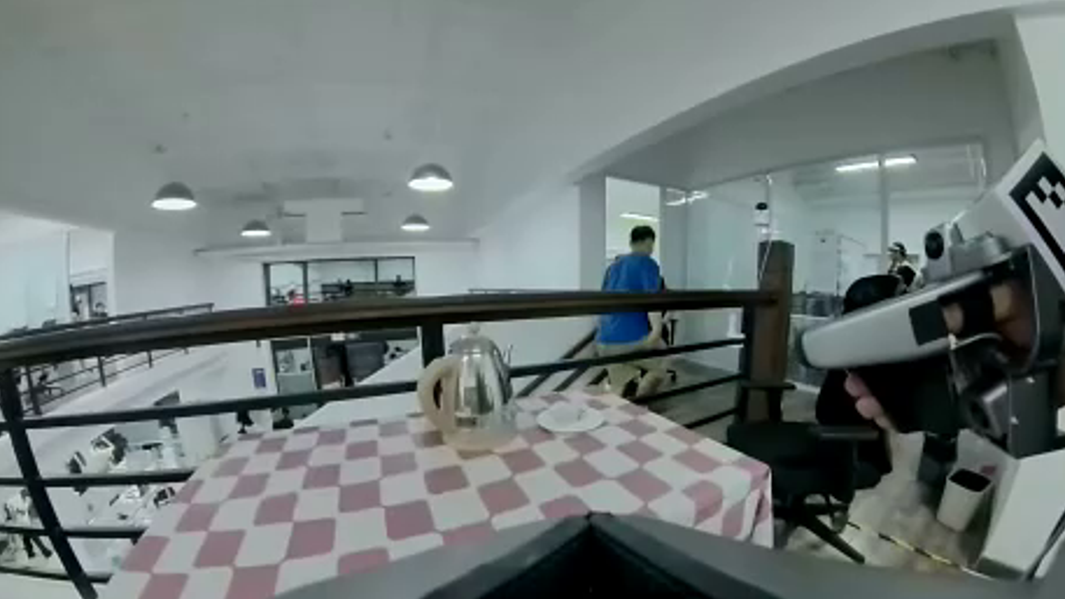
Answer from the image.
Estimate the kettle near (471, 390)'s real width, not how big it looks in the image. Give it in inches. I'd say 7.4 inches.
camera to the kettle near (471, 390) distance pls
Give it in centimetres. That's 65.9 centimetres.
